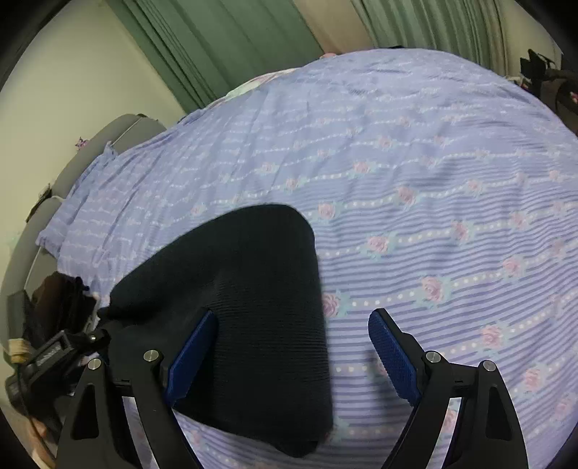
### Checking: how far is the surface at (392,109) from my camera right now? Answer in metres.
0.293 metres

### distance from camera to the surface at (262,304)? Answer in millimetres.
121 millimetres

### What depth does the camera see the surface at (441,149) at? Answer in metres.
0.209 metres

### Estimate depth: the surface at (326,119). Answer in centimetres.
33.9 centimetres

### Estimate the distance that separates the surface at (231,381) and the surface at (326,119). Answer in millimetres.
390 millimetres

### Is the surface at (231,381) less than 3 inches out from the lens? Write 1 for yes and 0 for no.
0

